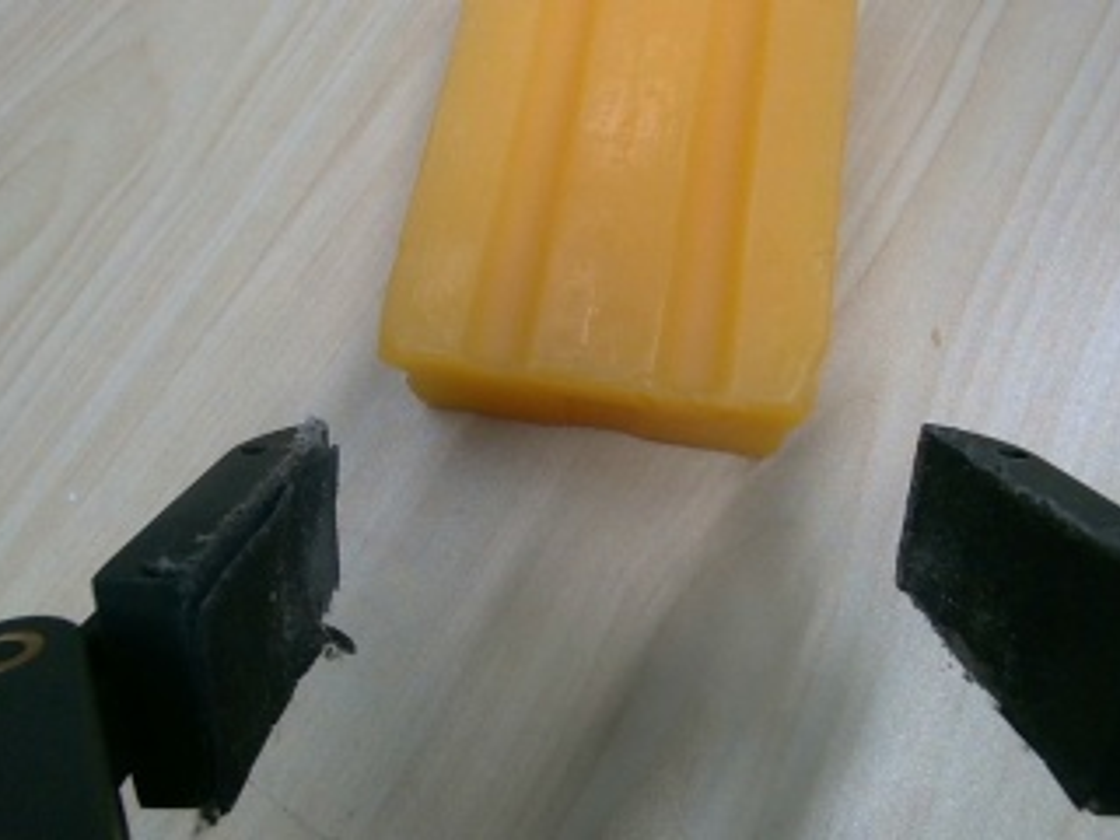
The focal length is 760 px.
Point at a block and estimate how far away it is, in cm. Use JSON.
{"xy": [624, 197], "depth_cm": 12.4}
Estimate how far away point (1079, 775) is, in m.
0.070
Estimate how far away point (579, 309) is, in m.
0.120
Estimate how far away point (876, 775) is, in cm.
12.7
